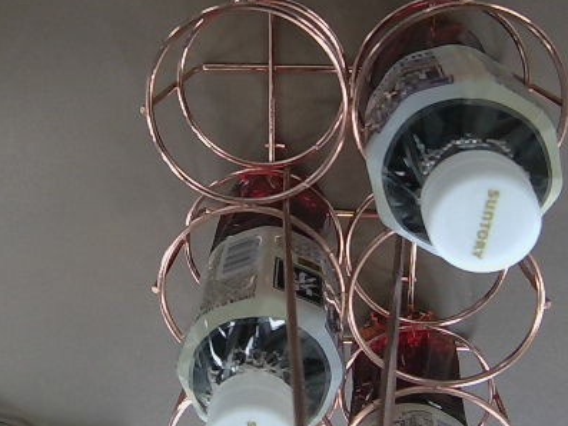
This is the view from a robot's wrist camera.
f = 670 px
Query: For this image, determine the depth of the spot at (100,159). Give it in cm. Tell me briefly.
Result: The spot at (100,159) has a depth from the camera of 41.1 centimetres.
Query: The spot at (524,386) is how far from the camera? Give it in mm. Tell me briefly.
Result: The depth of the spot at (524,386) is 445 millimetres.
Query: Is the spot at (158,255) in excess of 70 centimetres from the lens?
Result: No
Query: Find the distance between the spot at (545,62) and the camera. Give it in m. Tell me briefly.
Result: The spot at (545,62) has a depth from the camera of 0.371 metres.
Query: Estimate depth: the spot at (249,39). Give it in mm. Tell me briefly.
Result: The spot at (249,39) is at a depth of 378 millimetres.
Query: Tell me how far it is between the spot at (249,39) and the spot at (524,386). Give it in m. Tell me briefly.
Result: Measured in 3D, the distance from the spot at (249,39) to the spot at (524,386) is 0.286 metres.
